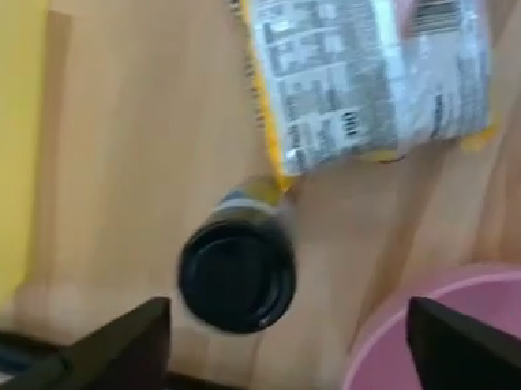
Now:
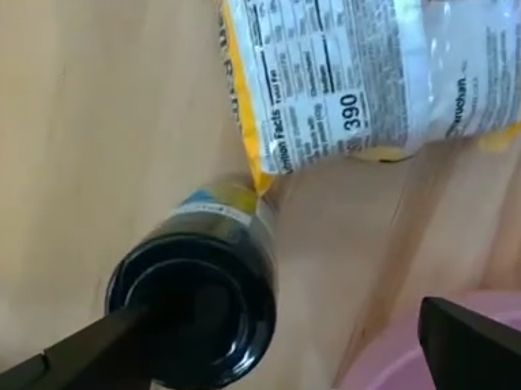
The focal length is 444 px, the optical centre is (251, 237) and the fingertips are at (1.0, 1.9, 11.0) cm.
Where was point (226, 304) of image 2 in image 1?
[261, 269]
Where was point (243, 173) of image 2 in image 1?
[268, 176]
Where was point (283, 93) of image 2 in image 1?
[298, 112]
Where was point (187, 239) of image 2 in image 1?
[229, 226]
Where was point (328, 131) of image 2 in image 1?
[334, 140]
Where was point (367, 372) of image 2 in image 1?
[370, 330]
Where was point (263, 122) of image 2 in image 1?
[283, 135]
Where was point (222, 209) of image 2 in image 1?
[255, 204]
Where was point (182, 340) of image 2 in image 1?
[231, 296]
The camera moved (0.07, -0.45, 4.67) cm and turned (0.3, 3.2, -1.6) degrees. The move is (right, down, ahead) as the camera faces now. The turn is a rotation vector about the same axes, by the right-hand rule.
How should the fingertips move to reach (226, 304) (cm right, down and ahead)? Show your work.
Same point in image 1: (261, 269)
Lens distortion: small
Without the rotation = (261, 269) rotated by (-0.3, -3.2, 1.6) degrees = (235, 271)
Disparity in y = 271 - 304 = -33 px
Pixels from centre = 271 - 237 = 34 px
Depth = (focal length * move down - pixels from centre * move ahead) / disparity = (444 * (-0.45) - 34 * 4.67) / (-33) = (-199.8 - 158.78) / (-33) = -358.58 / (-33) = 10.9 cm
Right of the camera = (x - centre x) * depth / focal length = (226 - 251) * 10.9 / 444 = -0.6 cm
Down from the camera = (y - centre y) * depth / focal length = (304 - 237) * 10.9 / 444 = 1.6 cm
From the fingertips = (right, down, depth) - fingertips = (-0.6, 1.6, 10.9) - (1.0, 1.9, 11.0) = (-1.6, -0.3, -0.1) cm
Between the fingers? yes
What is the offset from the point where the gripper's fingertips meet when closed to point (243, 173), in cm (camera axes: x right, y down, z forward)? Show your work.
Same point in image 1: (268, 176)
Lens distortion: small
Without the rotation = (268, 176) rotated by (-0.3, -3.2, 1.6) degrees = (245, 179)
Disparity in y = 179 - 173 = 6 px, too small to triangulate
Depth ~ 20.4 cm
Right of the camera = (x - centre x) * depth / focal length = (243 - 251) * 20.4 / 444 = -0.4 cm
Down from the camera = (y - centre y) * depth / focal length = (173 - 237) * 20.4 / 444 = -2.9 cm
From the fingertips = (right, down, depth) - fingertips = (-0.4, -2.9, 20.4) - (1.0, 1.9, 11.0) = (-1.4, -4.8, 9.4) cm
Between the fingers? no
